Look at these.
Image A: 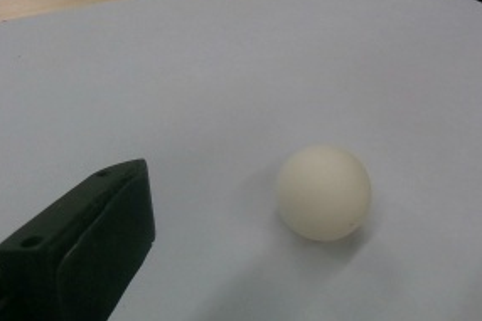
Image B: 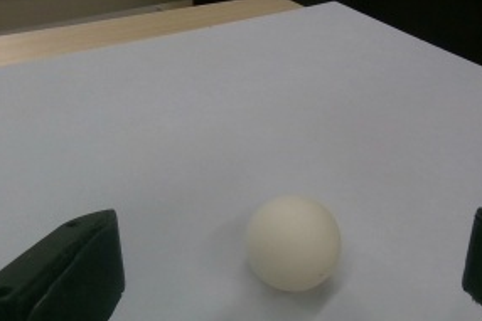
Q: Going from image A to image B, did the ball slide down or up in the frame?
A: down
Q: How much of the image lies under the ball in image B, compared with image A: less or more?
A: less
